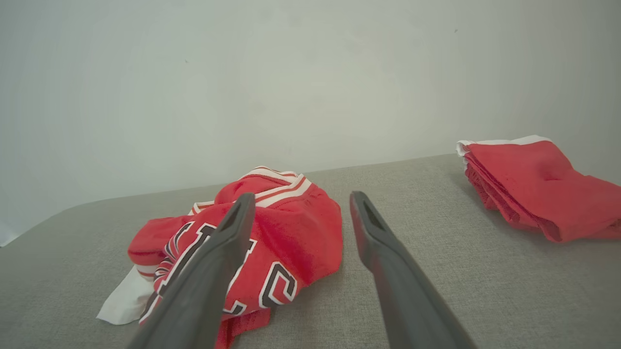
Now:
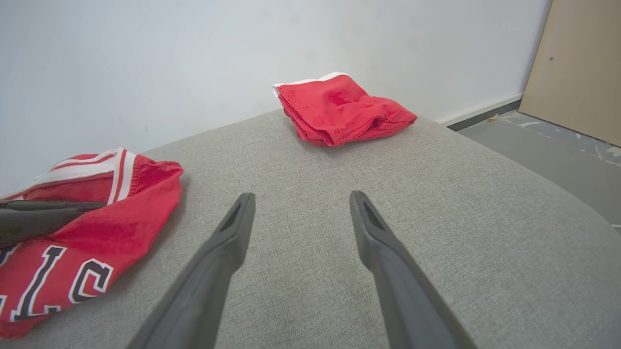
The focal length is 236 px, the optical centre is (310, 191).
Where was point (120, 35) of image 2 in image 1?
[296, 69]
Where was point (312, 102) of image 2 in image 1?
[515, 172]
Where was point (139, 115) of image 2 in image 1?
[290, 139]
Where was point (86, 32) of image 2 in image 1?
[269, 63]
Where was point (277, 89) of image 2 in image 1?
[464, 147]
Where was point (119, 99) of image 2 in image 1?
[278, 123]
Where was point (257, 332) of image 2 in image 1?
out of view
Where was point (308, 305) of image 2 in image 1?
out of view
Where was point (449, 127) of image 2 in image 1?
out of view
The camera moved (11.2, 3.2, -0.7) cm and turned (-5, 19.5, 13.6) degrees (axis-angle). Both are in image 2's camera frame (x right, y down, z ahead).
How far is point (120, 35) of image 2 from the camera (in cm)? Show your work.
In image 1: (296, 69)
Lens distortion: too large to triangulate
Depth ≈ 43.7 cm
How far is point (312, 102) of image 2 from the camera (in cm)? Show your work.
In image 1: (515, 172)
Lens distortion: too large to triangulate
Depth ≈ 29.7 cm
